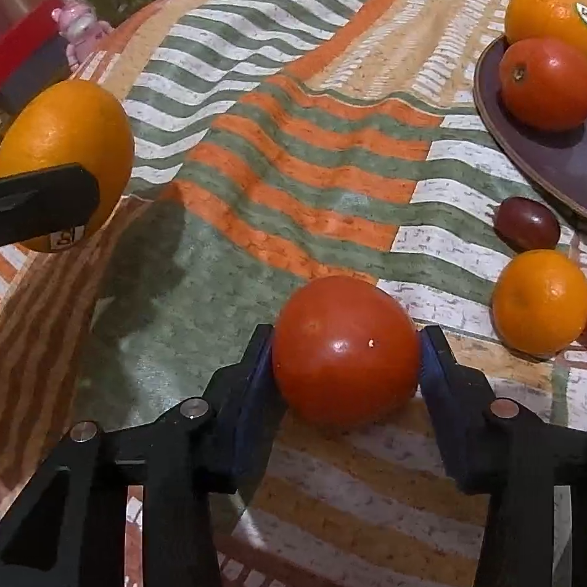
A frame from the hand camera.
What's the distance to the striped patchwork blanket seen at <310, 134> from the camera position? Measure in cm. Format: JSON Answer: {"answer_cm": 19.9}
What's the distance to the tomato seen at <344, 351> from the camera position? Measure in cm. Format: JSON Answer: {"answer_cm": 9.3}
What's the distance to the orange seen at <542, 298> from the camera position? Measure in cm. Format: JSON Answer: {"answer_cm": 10.2}
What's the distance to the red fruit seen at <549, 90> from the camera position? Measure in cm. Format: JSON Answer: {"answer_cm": 14.4}
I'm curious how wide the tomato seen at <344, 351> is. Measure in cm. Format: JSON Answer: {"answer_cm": 4.0}
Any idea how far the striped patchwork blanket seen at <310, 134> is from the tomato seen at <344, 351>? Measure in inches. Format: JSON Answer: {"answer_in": 5.4}
